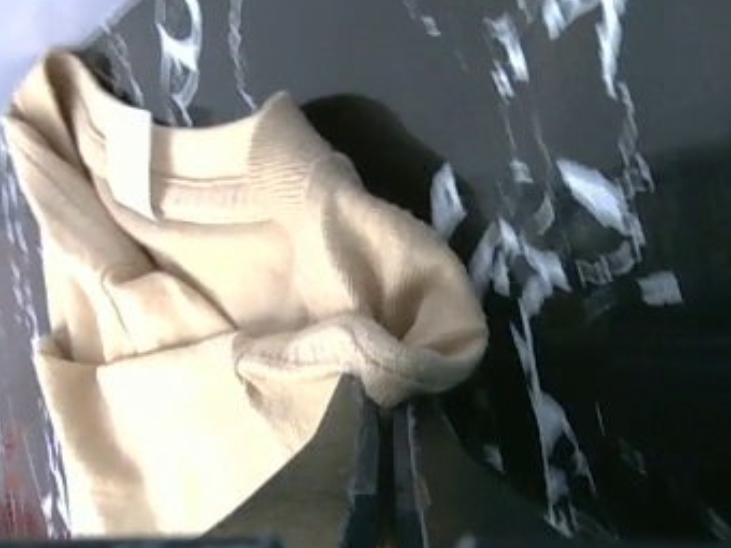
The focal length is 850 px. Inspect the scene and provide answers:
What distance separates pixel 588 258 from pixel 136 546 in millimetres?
96

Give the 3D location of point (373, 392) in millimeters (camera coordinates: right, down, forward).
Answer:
(1, 18, 130)

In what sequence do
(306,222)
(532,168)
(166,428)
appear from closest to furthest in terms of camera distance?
(532,168)
(306,222)
(166,428)

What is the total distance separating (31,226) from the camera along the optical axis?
383 mm

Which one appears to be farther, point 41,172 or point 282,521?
point 41,172

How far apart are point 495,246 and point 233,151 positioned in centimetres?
8.0

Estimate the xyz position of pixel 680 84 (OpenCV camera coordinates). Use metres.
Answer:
(0.040, -0.024, 0.104)

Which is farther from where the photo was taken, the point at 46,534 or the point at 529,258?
the point at 46,534

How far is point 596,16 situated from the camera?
11.4 centimetres

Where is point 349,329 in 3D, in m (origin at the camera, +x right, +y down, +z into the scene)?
(-0.003, 0.009, 0.143)

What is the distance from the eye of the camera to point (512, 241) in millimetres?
132

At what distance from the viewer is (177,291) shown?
8.58 inches

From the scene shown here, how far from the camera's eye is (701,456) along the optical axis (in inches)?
4.25

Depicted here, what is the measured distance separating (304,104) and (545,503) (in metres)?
0.096

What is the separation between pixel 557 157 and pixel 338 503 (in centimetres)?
6.3

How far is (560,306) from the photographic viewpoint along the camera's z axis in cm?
12.6

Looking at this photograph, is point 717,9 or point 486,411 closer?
point 717,9

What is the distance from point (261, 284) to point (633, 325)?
9.6cm

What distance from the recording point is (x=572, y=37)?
0.118m

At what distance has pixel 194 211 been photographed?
21.1 centimetres

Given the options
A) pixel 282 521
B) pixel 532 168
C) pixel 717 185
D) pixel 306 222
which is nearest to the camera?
pixel 282 521

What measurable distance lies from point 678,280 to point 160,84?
0.573ft

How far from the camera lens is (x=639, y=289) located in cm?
11.3
